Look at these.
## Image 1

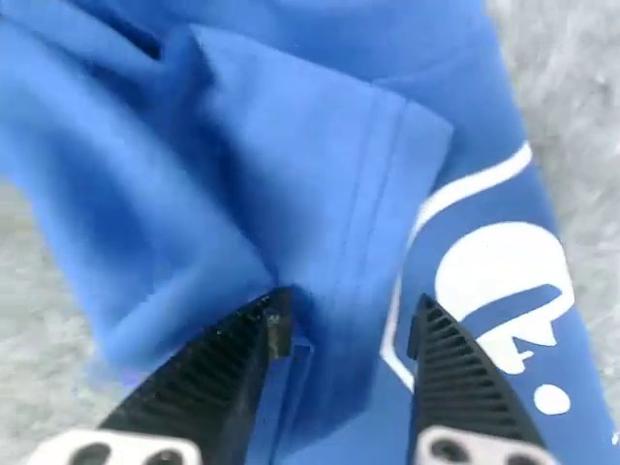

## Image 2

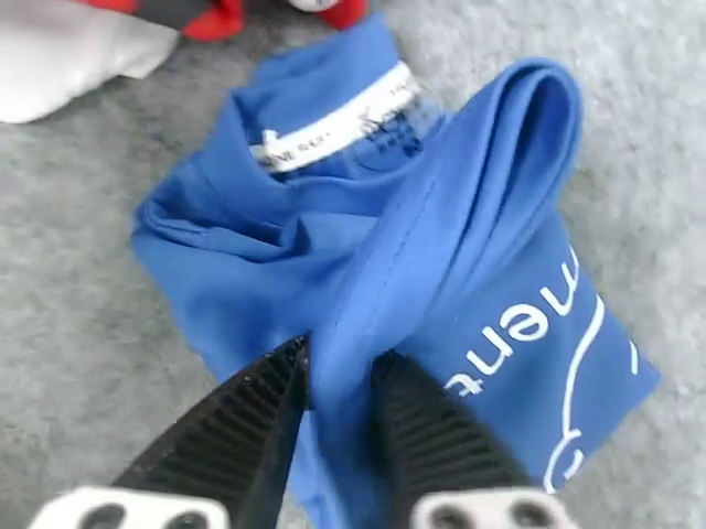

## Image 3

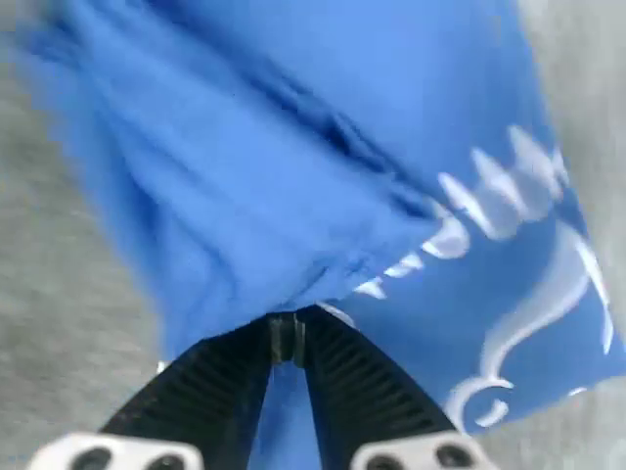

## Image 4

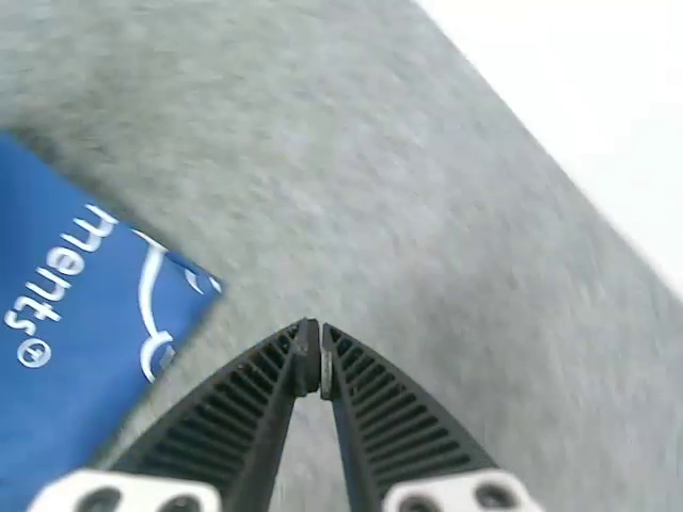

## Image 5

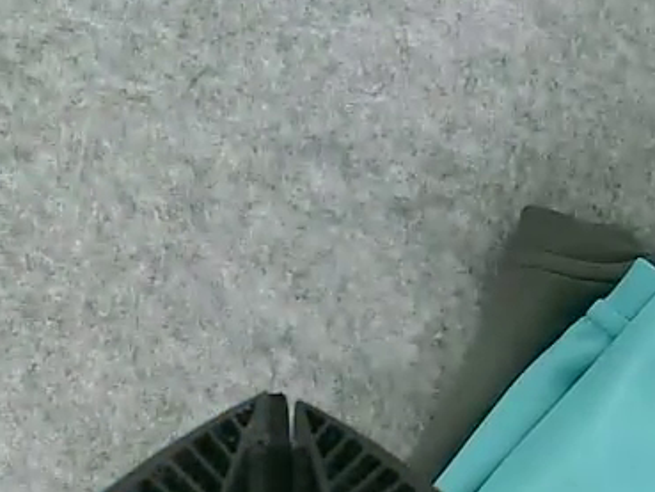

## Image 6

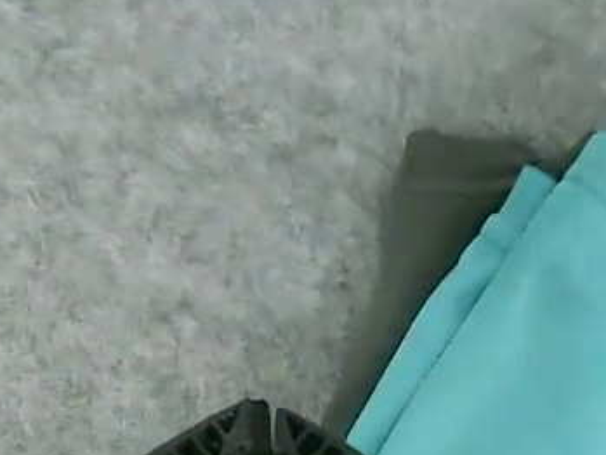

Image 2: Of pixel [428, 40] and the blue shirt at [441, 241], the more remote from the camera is pixel [428, 40].
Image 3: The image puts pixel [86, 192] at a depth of 12.9 cm.
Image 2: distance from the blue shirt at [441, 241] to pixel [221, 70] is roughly 10.2 cm
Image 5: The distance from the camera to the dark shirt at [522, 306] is 29.3 cm.
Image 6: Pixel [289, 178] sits 29.2 cm from the camera.
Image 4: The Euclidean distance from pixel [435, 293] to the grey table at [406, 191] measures 6.8 cm.
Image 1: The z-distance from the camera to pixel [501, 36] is 11.3 cm.
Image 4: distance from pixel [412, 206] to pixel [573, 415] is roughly 17.9 cm
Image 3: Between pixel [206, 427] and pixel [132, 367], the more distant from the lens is pixel [132, 367].
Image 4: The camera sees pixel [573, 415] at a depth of 32.5 cm.
